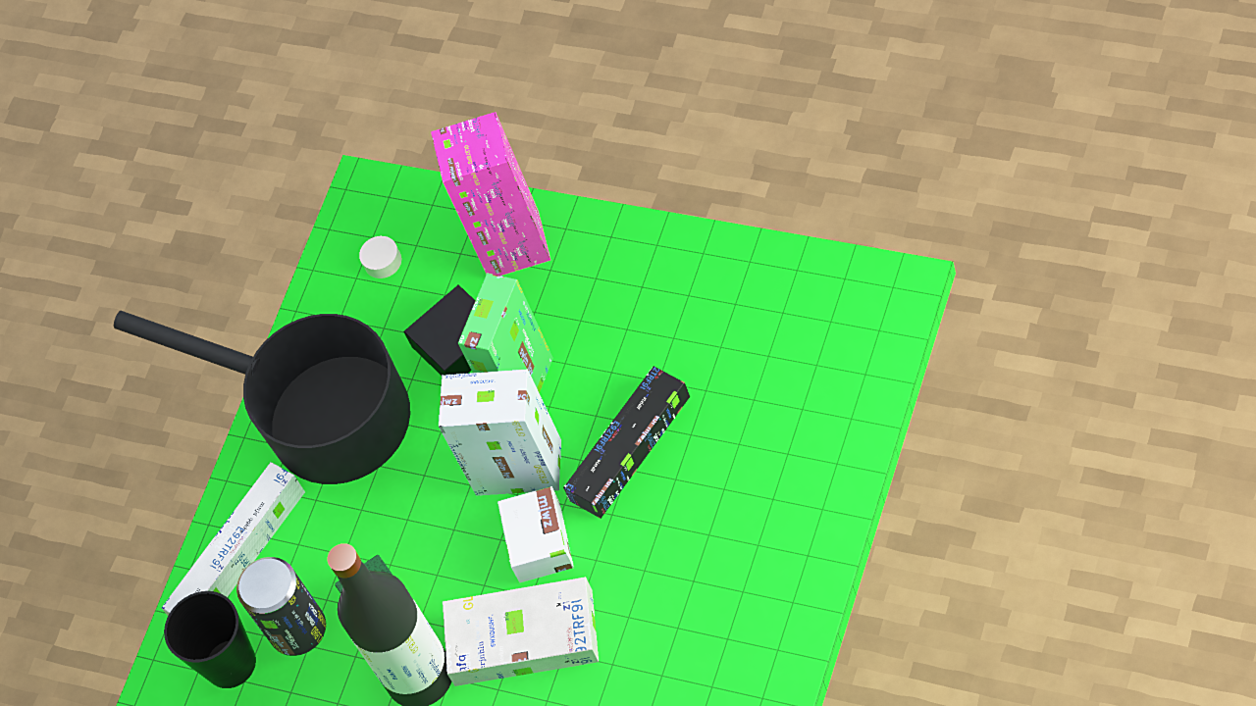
- the box at 443,332 distance from viewpoint: 11.5 ft
- the can at 281,606 range from camera: 10.8 ft
- depth to the point at 327,328: 11.5 ft
- measured depth of the point at 442,650: 10.9 ft
- the point at 655,430 range from camera: 11.2 ft
